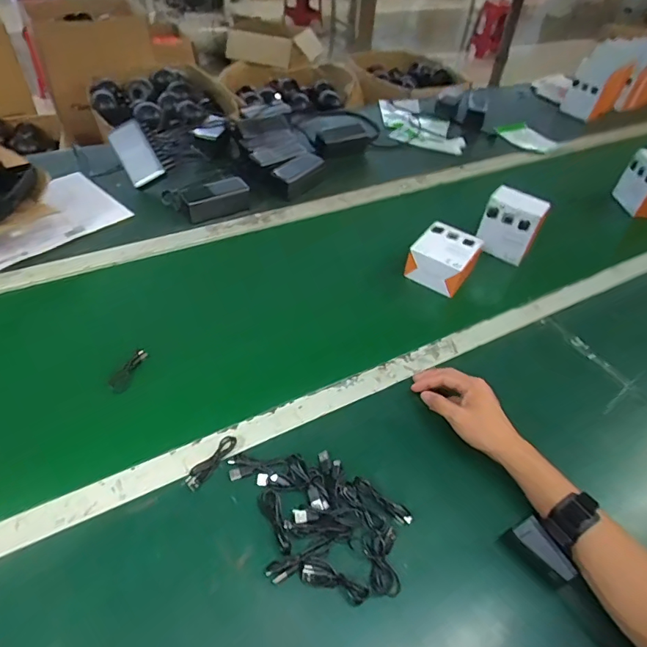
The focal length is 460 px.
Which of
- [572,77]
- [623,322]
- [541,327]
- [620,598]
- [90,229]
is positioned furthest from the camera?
[572,77]

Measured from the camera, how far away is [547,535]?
1.633 feet

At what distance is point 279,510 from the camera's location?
0.518 metres

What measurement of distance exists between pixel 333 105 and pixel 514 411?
1.728 metres

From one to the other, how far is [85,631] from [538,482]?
0.494 m

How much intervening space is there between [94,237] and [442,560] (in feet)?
2.593

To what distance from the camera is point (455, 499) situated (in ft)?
1.792

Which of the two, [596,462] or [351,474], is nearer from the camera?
[351,474]

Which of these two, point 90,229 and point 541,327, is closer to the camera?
point 541,327

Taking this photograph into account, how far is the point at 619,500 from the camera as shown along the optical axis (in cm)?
60.9

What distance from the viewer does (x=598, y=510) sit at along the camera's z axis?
0.488 m

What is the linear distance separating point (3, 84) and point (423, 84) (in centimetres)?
204.5

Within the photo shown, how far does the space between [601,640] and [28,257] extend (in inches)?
38.01

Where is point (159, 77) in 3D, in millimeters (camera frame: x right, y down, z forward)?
(-710, -1066, 1993)

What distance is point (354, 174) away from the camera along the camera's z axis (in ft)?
3.897

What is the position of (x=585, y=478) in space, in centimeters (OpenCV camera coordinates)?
(35.7, 21.2, 62.8)

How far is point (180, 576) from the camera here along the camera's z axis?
1.583 feet

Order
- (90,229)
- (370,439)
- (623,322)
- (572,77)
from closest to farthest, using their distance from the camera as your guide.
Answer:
(370,439) < (90,229) < (623,322) < (572,77)

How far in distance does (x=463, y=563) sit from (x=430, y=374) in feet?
0.768

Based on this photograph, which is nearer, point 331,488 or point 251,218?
point 331,488

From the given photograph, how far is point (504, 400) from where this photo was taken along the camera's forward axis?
68.5cm

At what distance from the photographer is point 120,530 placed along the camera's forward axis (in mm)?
505

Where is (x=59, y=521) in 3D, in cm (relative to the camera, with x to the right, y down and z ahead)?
(-28.8, 21.6, 50.2)
